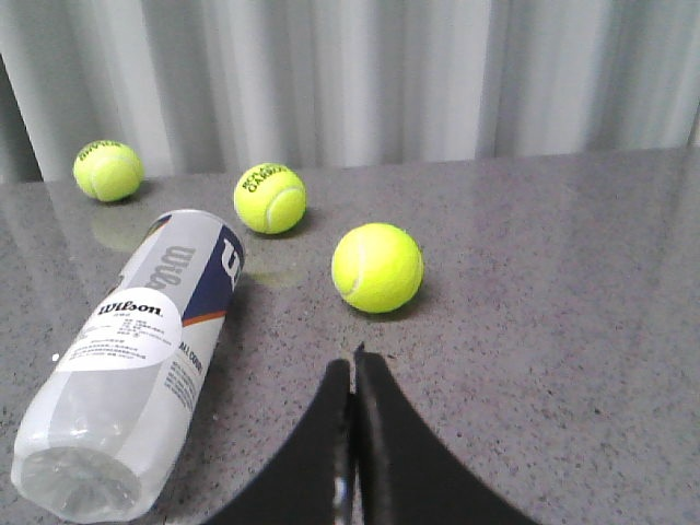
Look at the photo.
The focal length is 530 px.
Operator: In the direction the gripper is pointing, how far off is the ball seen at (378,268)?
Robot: 0.232m
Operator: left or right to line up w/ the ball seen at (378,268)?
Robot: Right
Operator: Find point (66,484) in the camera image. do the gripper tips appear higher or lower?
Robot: Higher
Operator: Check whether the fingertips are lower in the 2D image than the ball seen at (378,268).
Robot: Yes
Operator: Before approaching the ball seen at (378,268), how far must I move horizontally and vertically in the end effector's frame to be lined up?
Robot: Right 0.019m / down 0.066m
